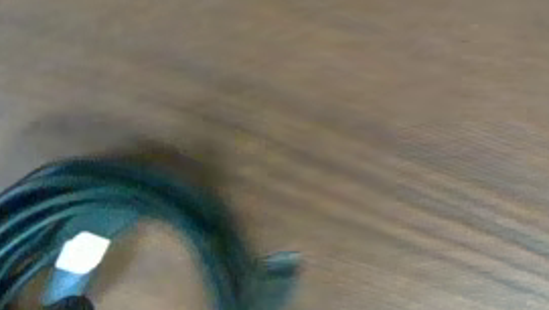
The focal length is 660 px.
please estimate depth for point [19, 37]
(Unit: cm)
Looks like 32.5 centimetres.
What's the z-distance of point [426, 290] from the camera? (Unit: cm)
Roughly 30.0 centimetres from the viewpoint.
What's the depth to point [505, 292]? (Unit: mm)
That's 296 millimetres.
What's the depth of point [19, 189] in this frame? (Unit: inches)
The depth is 12.1 inches.
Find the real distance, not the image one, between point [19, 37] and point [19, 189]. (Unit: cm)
I'd say 7.2 centimetres.
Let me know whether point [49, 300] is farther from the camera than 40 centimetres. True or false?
False
